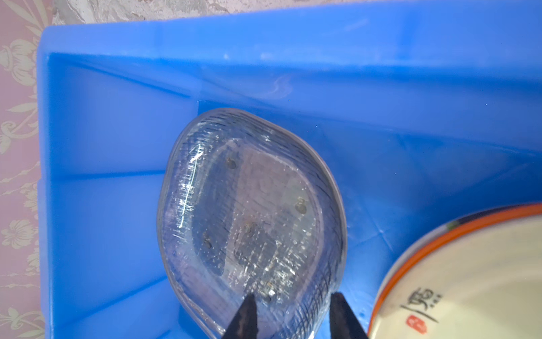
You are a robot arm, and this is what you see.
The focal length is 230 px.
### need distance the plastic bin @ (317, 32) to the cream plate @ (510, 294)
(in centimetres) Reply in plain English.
A straight line from the plastic bin @ (317, 32) to the cream plate @ (510, 294) would be 11.5cm long.

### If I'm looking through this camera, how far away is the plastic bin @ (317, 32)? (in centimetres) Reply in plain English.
The plastic bin @ (317, 32) sits 5.1cm from the camera.

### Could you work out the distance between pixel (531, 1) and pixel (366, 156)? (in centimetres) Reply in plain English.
The direct distance between pixel (531, 1) and pixel (366, 156) works out to 10.3cm.

